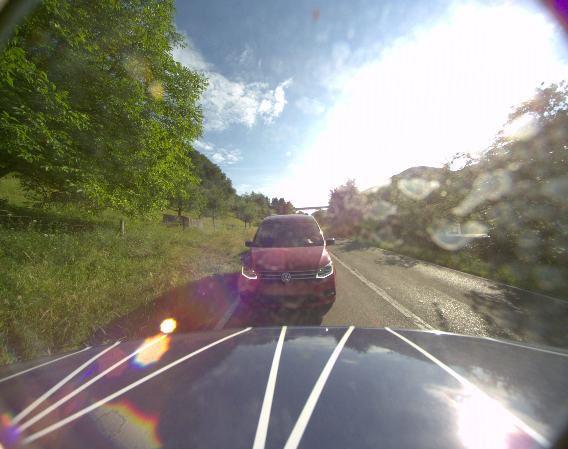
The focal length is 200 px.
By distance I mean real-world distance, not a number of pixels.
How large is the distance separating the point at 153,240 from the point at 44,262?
13.5 ft

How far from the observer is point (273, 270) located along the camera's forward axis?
3.31m

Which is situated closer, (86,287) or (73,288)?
(73,288)

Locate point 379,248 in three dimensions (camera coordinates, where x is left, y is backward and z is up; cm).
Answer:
(-555, -1168, -127)

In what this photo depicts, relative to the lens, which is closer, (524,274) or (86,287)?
(86,287)

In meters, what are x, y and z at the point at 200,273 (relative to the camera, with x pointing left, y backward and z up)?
(2.69, -6.33, -1.49)

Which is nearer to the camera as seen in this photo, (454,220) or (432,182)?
(454,220)

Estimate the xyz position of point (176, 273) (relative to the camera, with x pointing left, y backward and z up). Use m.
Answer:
(3.23, -5.92, -1.40)

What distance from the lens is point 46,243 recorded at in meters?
4.92

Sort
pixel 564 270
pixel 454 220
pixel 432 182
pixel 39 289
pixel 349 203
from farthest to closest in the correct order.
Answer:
1. pixel 349 203
2. pixel 432 182
3. pixel 454 220
4. pixel 564 270
5. pixel 39 289

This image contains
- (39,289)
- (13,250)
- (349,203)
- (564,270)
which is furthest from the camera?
(349,203)

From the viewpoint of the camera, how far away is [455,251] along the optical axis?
892cm

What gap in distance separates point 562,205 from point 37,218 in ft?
58.8

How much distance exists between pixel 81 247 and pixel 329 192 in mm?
31393

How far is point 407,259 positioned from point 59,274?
36.5 ft

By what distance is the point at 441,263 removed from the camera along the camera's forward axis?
23.5 feet

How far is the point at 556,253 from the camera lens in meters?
6.14

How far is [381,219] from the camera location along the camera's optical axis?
1636cm

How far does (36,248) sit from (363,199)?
90.6 ft

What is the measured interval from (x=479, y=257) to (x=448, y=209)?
3.50m

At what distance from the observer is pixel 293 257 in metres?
3.73

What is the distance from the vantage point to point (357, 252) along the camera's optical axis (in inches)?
422

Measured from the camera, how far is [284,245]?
16.8ft
